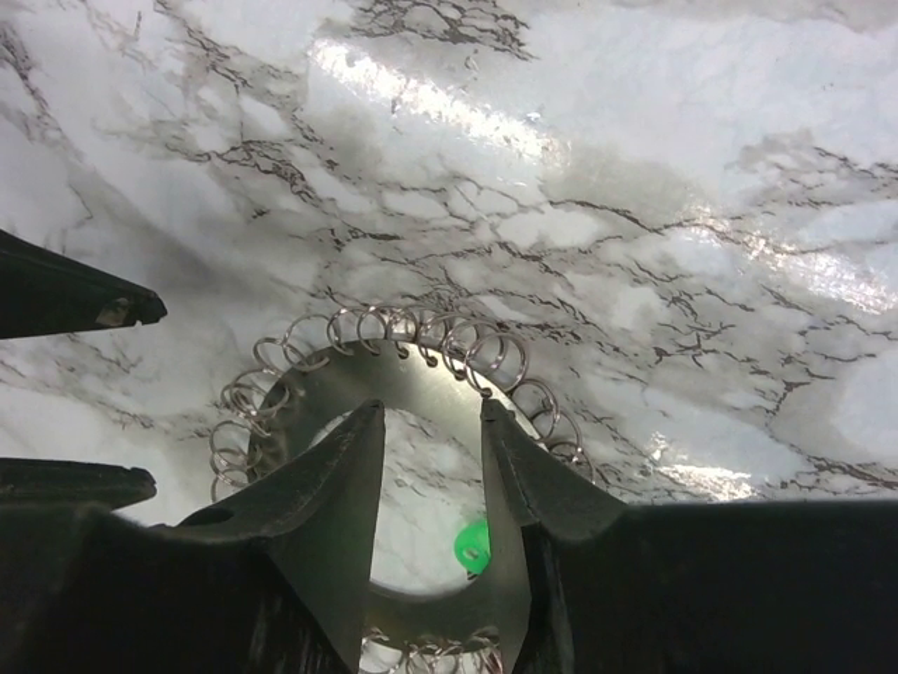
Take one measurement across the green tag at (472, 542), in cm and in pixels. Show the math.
Physical size ≈ 2.0 cm
Opposite edges: (472, 523), (472, 572)
Size in pixels = 572 - 523 = 49 px
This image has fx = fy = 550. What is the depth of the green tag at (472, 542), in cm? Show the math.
Depth = focal length * physical size / size in pixels = 550 * 2.0 / 49 = 22.4 cm
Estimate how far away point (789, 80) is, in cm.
15.9
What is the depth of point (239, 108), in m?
0.206
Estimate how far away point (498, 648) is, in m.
0.227
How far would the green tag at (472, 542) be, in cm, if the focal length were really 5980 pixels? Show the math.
Depth = focal length * physical size / size in pixels = 5980 * 2.0 / 49 = 244.1 cm
